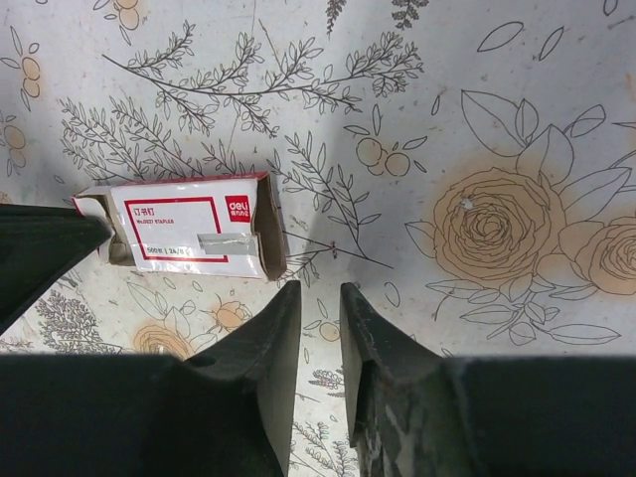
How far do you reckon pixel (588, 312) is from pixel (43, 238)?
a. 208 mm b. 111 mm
a. 208 mm
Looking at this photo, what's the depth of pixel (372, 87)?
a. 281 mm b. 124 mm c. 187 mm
b. 124 mm
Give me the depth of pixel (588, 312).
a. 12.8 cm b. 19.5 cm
a. 12.8 cm
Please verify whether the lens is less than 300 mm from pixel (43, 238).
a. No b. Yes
b. Yes
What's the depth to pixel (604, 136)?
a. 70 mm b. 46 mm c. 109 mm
c. 109 mm
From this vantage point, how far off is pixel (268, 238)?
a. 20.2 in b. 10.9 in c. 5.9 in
c. 5.9 in
